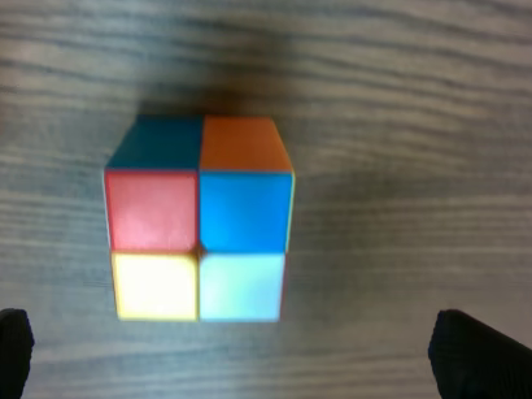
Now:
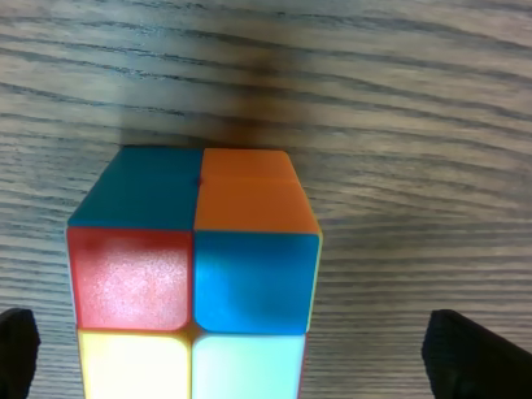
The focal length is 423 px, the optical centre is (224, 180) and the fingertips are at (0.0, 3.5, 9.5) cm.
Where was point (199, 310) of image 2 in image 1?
[204, 234]
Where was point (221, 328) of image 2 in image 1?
[220, 247]
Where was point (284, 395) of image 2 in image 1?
[270, 302]
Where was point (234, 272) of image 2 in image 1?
[229, 204]
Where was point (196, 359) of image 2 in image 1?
[202, 273]
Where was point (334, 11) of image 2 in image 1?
[309, 2]
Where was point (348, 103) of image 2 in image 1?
[322, 78]
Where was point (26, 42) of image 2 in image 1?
[58, 32]
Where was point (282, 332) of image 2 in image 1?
[266, 250]
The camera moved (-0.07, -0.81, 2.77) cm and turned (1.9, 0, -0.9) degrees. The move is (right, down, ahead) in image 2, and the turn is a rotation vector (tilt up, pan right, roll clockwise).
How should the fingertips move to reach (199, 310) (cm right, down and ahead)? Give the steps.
Same point in image 1: (204, 234)
Lens distortion: small
Without the rotation = (204, 234) rotated by (-1.9, 0, 0.9) degrees = (203, 248)
Parallax in y = 248 - 310 = -62 px
Pixels from centre = 248 - 180 = 68 px
Depth = (focal length × move down - pixels from centre × move ahead) / parallax = (423 × (-0.81) - 68 × 2.77) / (-62) = (-342.63 - 188.36) / (-62) = -530.99 / (-62) = 8.6 cm
Right of the camera = (x - centre x) × depth / focal length = (199 - 224) × 8.6 / 423 = -0.5 cm
Down from the camera = (y - centre y) × depth / focal length = (310 - 180) × 8.6 / 423 = 2.6 cm
From the fingertips = (right, down, depth) - fingertips = (-0.5, 2.6, 8.6) - (0.0, 3.5, 9.5) = (-0.5, -0.9, -0.9) cm
Would the fingertips close on that exact spot? maybe
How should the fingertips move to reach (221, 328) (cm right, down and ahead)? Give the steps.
Same point in image 1: (220, 247)
Lens distortion: small
Without the rotation = (220, 247) rotated by (-1.9, 0, 0.9) degrees = (219, 261)
Parallax in y = 261 - 328 = -67 px
Pixels from centre = 261 - 180 = 81 px
Depth = (focal length × move down - pixels from centre × move ahead) / parallax = (423 × (-0.81) - 81 × 2.77) / (-67) = (-342.63 - 224.37) / (-67) = -567 / (-67) = 8.5 cm
Right of the camera = (x - centre x) × depth / focal length = (221 - 224) × 8.5 / 423 = -0.1 cm
Down from the camera = (y - centre y) × depth / focal length = (328 - 180) × 8.5 / 423 = 3.0 cm
From the fingertips = (right, down, depth) - fingertips = (-0.1, 3.0, 8.5) - (0.0, 3.5, 9.5) = (-0.1, -0.5, -1.0) cm
Would the fingertips close on that exact spot? yes
